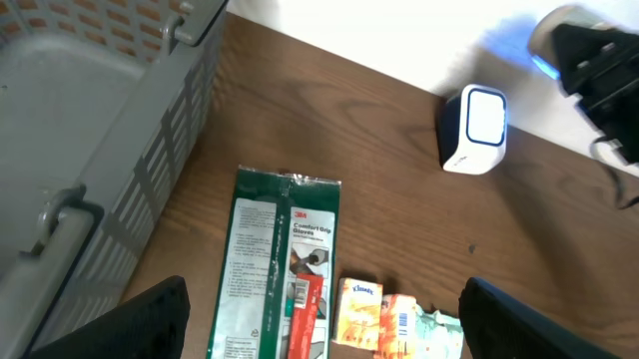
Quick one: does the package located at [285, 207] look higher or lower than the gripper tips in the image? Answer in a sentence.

The package located at [285, 207] is higher in the image.

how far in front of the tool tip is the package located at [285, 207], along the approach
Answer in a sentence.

The along-axis distance from the fingertips to the package located at [285, 207] works out to 0.293 m.

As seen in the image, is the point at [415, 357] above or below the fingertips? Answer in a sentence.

In the image, the point at [415, 357] is below the fingertips.

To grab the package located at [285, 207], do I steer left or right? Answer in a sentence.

To bring the tool in line with the package located at [285, 207], nudge it left.

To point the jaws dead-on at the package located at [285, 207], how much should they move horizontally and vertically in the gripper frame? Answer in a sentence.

The alignment correction needed for the package located at [285, 207] in gripper coordinates is 0.048 m to the left and 0.146 m down.

